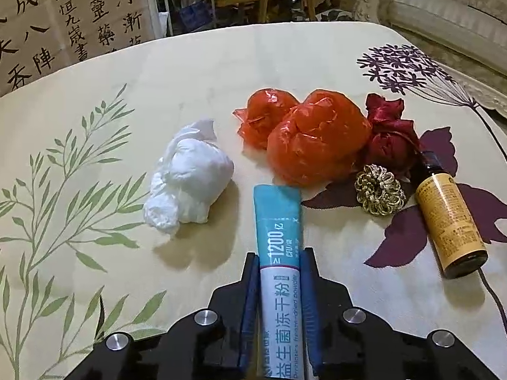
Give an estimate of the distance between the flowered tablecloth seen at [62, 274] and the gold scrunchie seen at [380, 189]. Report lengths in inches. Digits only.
7.0
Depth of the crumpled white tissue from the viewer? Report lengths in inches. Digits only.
5.0
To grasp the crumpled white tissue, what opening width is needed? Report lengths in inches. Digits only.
1.3
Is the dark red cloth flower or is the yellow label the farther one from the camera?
dark red cloth flower
